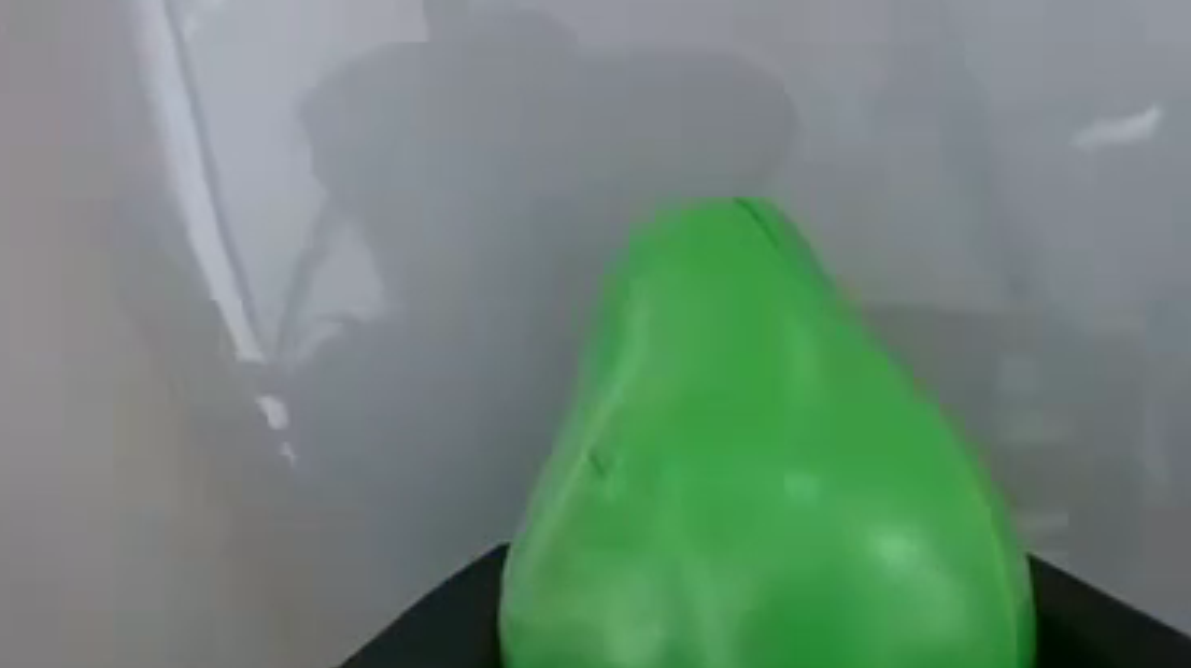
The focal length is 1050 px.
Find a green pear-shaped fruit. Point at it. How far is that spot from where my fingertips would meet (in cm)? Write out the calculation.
Where the fingertips would meet: pixel (786, 609), depth ≈ 11.0 cm
Green pear-shaped fruit: pixel (769, 598), depth ≈ 7.2 cm
Ahead = object depth − fingertip depth = 7.2 − 11.0 = -3.8 cm
Right of the fingertips ≈ -0.5 cm
Down from the fingertips ≈ -0.7 cm
Straight-line distance = √(ahead² + right² + down²) = √((-3.8)² + (-0.5)² + (-0.7)²) = 3.9 cm
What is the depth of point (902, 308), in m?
0.11
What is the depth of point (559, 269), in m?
0.11
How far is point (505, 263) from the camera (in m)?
0.11
